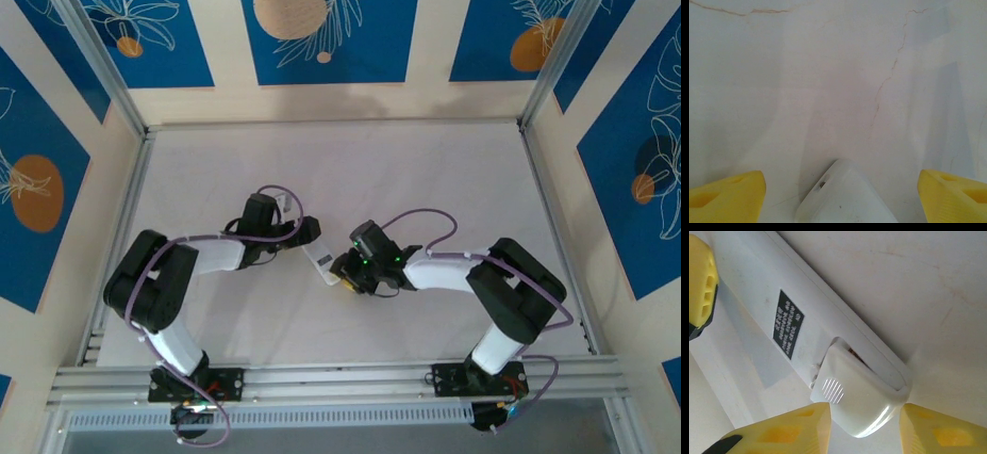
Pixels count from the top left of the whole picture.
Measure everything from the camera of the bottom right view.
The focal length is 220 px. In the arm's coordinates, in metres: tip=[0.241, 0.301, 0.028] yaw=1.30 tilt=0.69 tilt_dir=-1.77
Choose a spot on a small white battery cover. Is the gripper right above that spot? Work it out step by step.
Small white battery cover: pixel (852, 394)
Where the gripper would land: (865, 413)
Error right in the picture: about -0.004 m
Error up in the picture: about 0.011 m
Picture right, in the arm's axes = (cos(yaw), sin(yaw)) = (cos(1.30), sin(1.30)) = (0.267, 0.964)
Picture up, in the arm's axes = (-sin(yaw), cos(yaw)) = (-0.964, 0.267)
Move = error right * picture right + error up * picture up = -0.004 * (0.267, 0.964) + 0.011 * (-0.964, 0.267) = (-0.012, -0.001) m
Target = tip + move = (0.241, 0.301) + (-0.012, -0.001) = (0.229, 0.300) m
Length of the move = sqrt((-0.012)^2 + (-0.001)^2) = 0.012 m
Lined up (within 0.02 m)? 0.012 < 0.02, so yes
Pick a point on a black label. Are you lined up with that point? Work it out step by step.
Black label: pixel (788, 324)
Where the gripper would land: (865, 413)
Error right in the picture: about -0.044 m
Error up in the picture: about 0.030 m
Picture right, in the arm's axes = (cos(yaw), sin(yaw)) = (cos(1.30), sin(1.30)) = (0.267, 0.964)
Picture up, in the arm's axes = (-sin(yaw), cos(yaw)) = (-0.964, 0.267)
Move = error right * picture right + error up * picture up = -0.044 * (0.267, 0.964) + 0.030 * (-0.964, 0.267) = (-0.041, -0.034) m
Target = tip + move = (0.241, 0.301) + (-0.041, -0.034) = (0.200, 0.267) m
Length of the move = sqrt((-0.041)^2 + (-0.034)^2) = 0.053 m
Lined up (within 0.02 m)? 0.053 >= 0.02, so no
